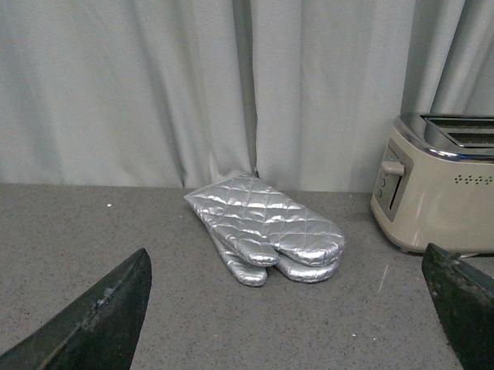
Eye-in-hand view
Horizontally speaking, is the toaster near x=443, y=191 right of the tool tip? True or false? -> True
How far ahead of your fingertips is the toaster near x=443, y=191, counting only the way the gripper faces? Roughly is fine. Answer in a sentence. -> The remaining forward travel before the fingers are even with the toaster near x=443, y=191 is 31 centimetres.
